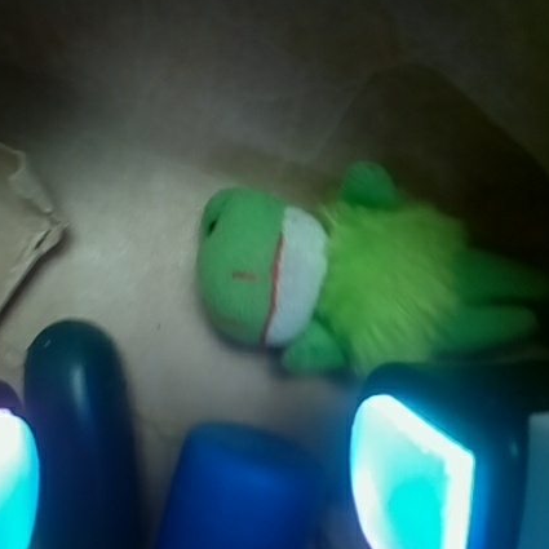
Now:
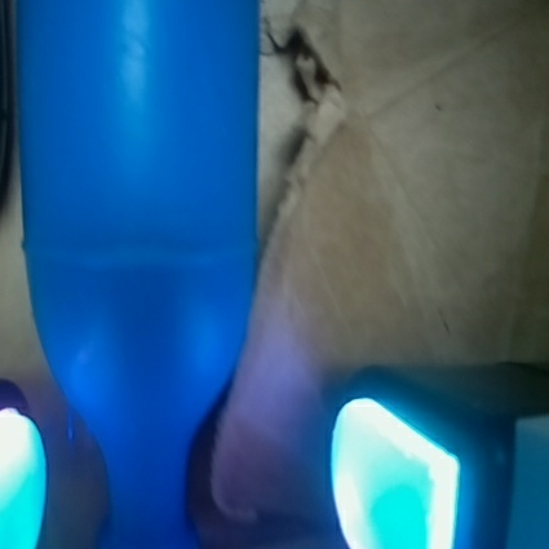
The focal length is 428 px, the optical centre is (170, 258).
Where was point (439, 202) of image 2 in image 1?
out of view
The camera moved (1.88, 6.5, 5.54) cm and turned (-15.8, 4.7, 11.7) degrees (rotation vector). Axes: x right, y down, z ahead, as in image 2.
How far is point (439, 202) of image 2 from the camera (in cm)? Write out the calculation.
Match in image 1: out of view, so can't triangulate
Depth: about 8.1 cm
